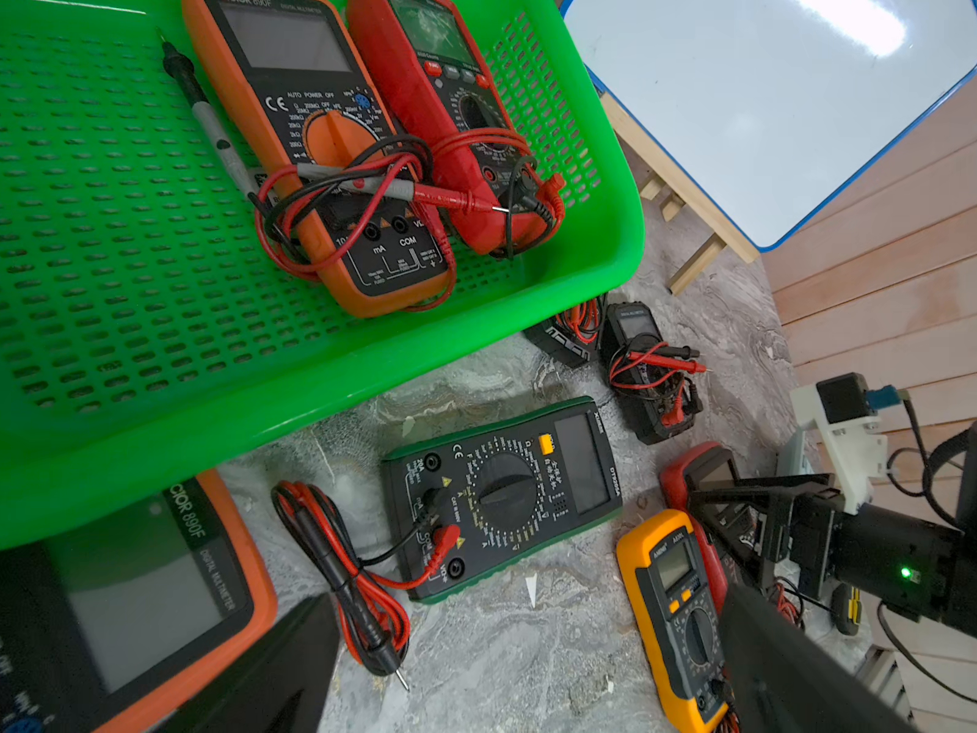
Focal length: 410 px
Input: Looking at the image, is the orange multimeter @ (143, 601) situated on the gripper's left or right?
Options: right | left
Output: left
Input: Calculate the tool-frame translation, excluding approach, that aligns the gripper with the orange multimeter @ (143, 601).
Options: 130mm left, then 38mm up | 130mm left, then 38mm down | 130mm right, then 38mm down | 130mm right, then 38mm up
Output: 130mm left, then 38mm down
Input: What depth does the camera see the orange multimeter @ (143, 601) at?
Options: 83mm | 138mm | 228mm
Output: 138mm
